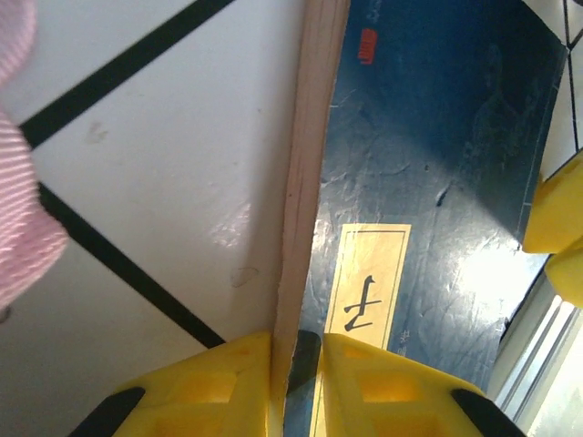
Input: Point (466, 290) nearer to the lens than the book located at (428, 164)? (Y/N)
Output: N
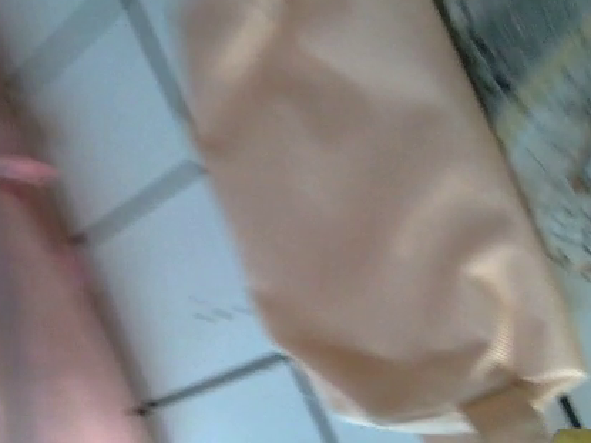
Input: Point (173, 232) nearer to the lens than the beige pouch located at (366, 194)? (Y/N)
Output: N
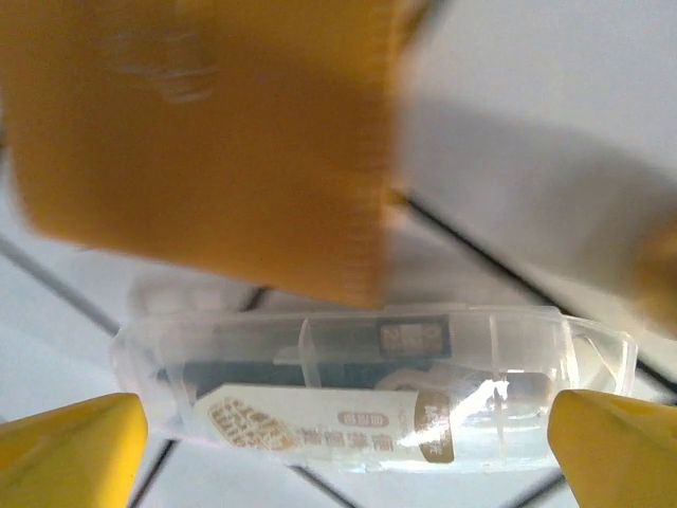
Input: Point (309, 404) nearer to the lens than point (25, 292)? (Y/N)
Output: Y
